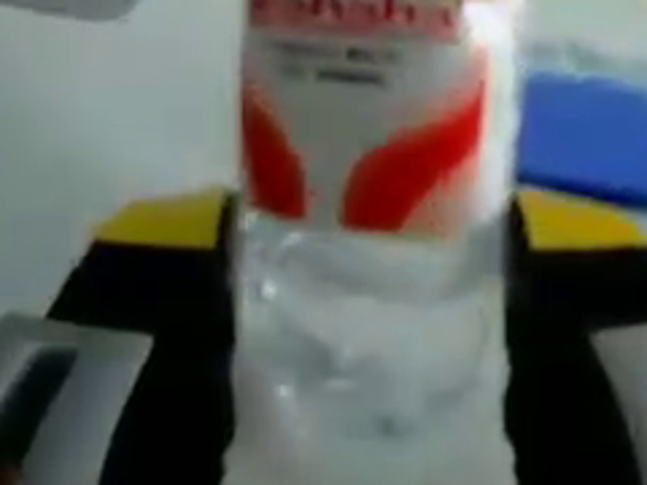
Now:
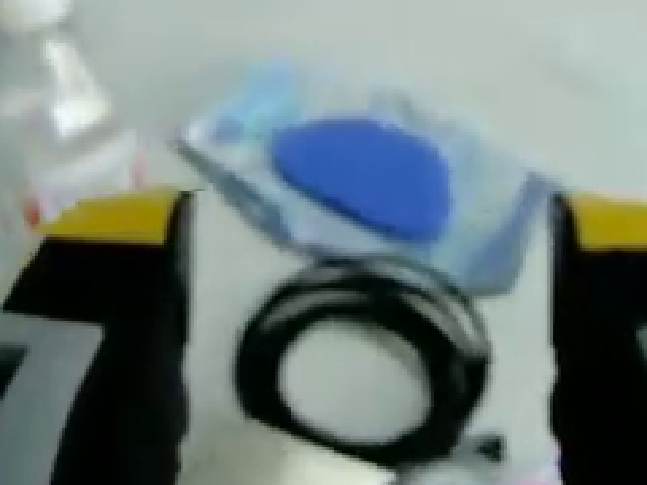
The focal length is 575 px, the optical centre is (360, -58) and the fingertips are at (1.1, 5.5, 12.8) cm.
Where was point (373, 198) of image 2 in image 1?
[634, 165]
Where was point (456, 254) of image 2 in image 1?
out of view
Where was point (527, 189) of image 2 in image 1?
out of view
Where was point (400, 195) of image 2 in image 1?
out of view
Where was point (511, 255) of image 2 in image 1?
out of view
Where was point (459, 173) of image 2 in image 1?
out of view
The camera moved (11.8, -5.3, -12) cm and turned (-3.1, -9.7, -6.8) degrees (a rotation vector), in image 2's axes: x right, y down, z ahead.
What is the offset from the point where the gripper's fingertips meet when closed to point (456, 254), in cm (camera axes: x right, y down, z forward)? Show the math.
Match in image 1: out of view, so can't triangulate
Depth ≈ 26.4 cm
Right of the camera ≈ 5.0 cm
Down from the camera ≈ 16.2 cm
From the fingertips = (right, down, depth) − fingertips = (5.0, 16.2, 26.4) − (1.1, 5.5, 12.8) = (3.9, 10.7, 13.6) cm
Between the fingers? no
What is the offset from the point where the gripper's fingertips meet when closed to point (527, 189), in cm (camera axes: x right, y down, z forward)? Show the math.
Match in image 1: out of view, so can't triangulate
Depth ≈ 30.2 cm
Right of the camera ≈ 9.7 cm
Down from the camera ≈ 14.4 cm
From the fingertips = (right, down, depth) − fingertips = (9.7, 14.4, 30.2) − (1.1, 5.5, 12.8) = (8.6, 8.9, 17.4) cm
Between the fingers? no
